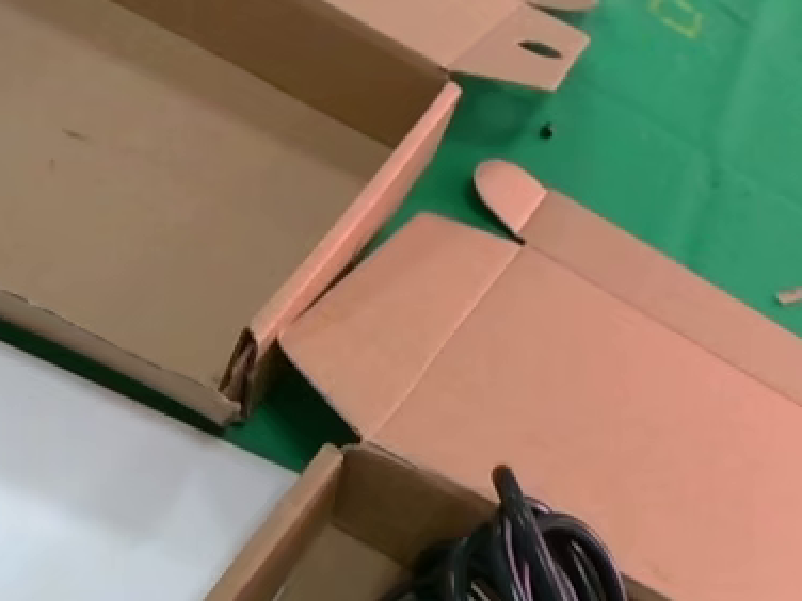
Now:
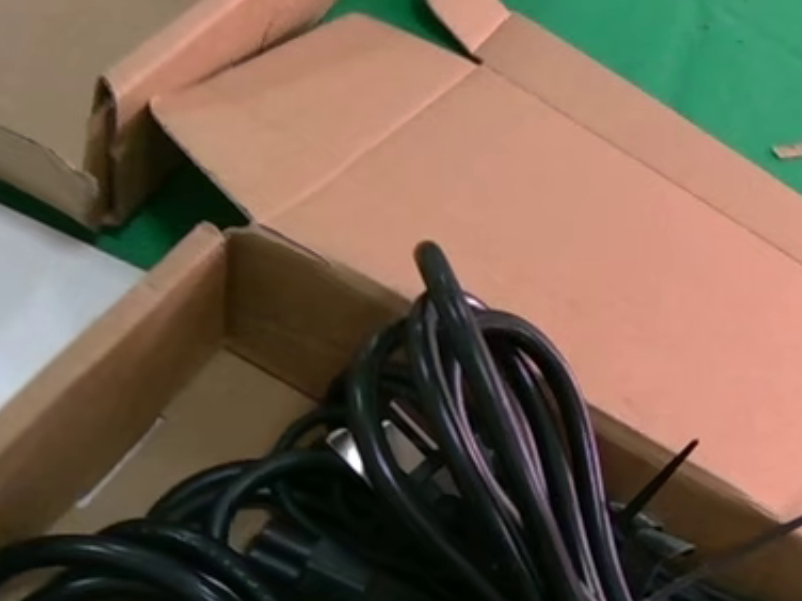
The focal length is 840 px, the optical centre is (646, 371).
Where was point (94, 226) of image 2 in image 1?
[225, 424]
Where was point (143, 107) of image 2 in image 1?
[273, 341]
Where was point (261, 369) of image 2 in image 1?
[358, 539]
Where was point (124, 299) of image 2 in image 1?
[273, 515]
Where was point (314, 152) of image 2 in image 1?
[400, 362]
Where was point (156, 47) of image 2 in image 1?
[284, 295]
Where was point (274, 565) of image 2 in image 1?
out of view
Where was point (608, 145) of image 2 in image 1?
[633, 310]
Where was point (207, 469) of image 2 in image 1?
out of view
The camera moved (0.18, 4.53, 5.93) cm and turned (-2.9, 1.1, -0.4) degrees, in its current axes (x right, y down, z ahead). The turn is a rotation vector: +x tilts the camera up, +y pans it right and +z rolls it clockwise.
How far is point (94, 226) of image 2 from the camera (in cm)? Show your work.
Same point in image 1: (225, 424)
Lens distortion: small
Corrected for the turn = (225, 424) rotated by (2.9, -1.1, 0.4) degrees = (205, 379)
Parallax in y = 379 - 226 = 153 px
Pixels from centre = 379 - 371 = 8 px
Depth = (focal length · move down - pixels from centre · move ahead) / parallax = (840 · 4.53 - 8 · 5.93) / 153 = (3805.2 - 47.44) / 153 = 3757.76 / 153 = 24.6 cm
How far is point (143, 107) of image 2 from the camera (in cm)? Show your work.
Same point in image 1: (273, 341)
Lens distortion: small
Corrected for the turn = (273, 341) rotated by (2.9, -1.1, 0.4) degrees = (253, 295)
Parallax in y = 295 - 107 = 188 px
Pixels from centre = 295 - 371 = -76 px
Depth = (focal length · move down - pixels from centre · move ahead) / parallax = (840 · 4.53 - (-76) · 5.93) / 188 = (3805.2 - (-450.68)) / 188 = 4255.88 / 188 = 22.6 cm
